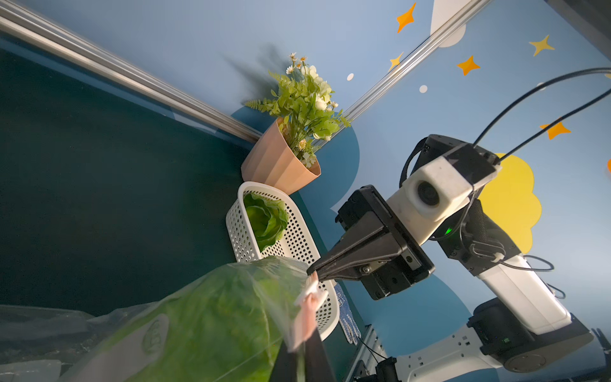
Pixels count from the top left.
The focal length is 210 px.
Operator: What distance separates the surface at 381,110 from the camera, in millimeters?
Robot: The camera is 795 millimeters from the surface at 381,110.
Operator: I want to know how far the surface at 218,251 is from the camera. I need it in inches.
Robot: It's roughly 16.9 inches from the lens.
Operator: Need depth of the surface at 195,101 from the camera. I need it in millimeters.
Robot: 473 millimeters from the camera.
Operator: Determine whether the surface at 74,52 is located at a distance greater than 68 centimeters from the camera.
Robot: No
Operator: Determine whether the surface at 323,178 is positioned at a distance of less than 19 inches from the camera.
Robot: No
